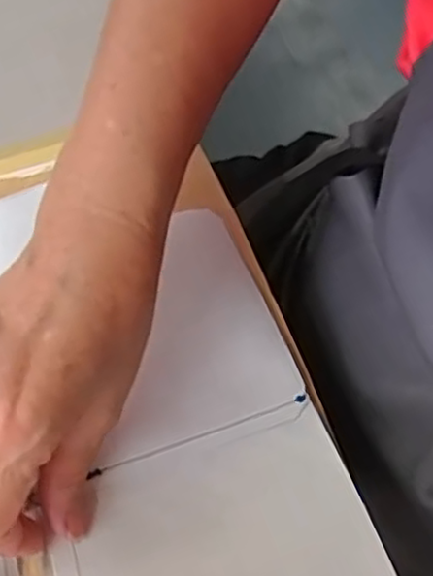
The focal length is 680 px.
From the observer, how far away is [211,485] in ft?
0.97

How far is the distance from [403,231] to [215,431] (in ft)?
0.40

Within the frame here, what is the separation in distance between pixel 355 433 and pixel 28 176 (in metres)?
0.21

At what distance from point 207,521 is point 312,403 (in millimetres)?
70

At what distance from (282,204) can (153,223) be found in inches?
5.02

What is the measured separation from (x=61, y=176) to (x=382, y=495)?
20.9 centimetres

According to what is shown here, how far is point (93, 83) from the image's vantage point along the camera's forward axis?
0.938ft

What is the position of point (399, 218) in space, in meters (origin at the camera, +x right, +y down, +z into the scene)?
(0.061, -0.023, 0.244)

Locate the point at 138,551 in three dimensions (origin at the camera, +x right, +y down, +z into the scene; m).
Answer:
(-0.033, 0.111, 0.281)

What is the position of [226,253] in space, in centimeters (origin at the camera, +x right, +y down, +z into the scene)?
(0.4, -1.7, 34.7)

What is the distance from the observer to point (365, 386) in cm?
33.0

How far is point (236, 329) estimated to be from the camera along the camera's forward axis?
324 mm

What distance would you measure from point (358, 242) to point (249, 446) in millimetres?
105

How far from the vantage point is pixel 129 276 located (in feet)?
0.83

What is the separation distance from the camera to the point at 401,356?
1.007 ft

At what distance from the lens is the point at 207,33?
0.965 ft

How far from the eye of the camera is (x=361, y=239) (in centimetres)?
32.2

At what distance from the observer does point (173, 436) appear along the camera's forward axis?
11.86 inches
